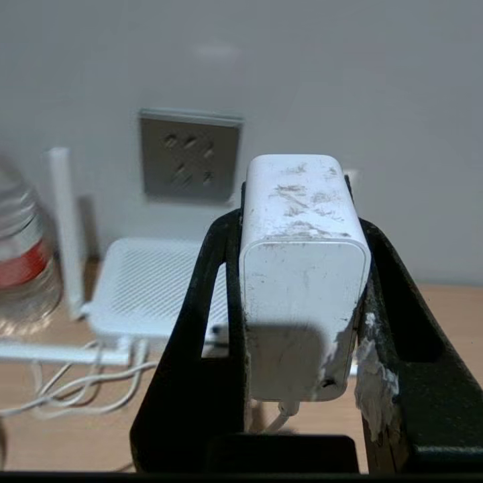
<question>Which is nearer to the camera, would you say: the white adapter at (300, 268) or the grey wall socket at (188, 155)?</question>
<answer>The white adapter</answer>
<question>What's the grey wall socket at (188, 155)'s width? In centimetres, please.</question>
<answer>Roughly 8.9 centimetres</answer>
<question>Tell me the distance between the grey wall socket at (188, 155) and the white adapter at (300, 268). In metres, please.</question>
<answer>Roughly 0.329 metres</answer>
